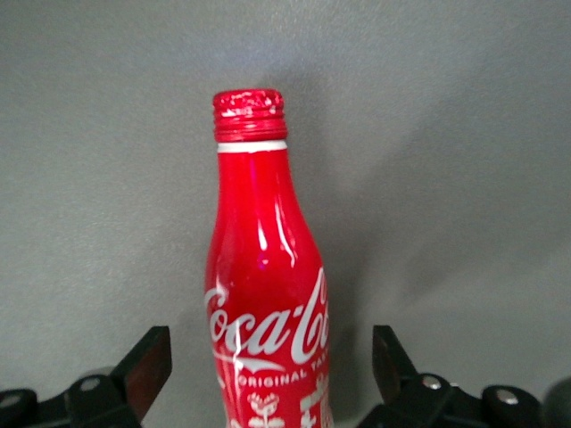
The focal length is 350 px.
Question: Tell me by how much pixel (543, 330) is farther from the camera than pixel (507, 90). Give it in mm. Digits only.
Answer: 27

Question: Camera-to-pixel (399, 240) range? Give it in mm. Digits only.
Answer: 170

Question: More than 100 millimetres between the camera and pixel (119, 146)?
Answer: Yes.

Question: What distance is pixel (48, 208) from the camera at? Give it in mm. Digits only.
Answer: 166

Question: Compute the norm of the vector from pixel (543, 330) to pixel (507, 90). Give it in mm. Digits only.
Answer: 127

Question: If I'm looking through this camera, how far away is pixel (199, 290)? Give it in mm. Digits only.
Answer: 176

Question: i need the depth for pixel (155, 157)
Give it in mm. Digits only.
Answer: 161

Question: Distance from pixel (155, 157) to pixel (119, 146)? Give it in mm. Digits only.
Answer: 17

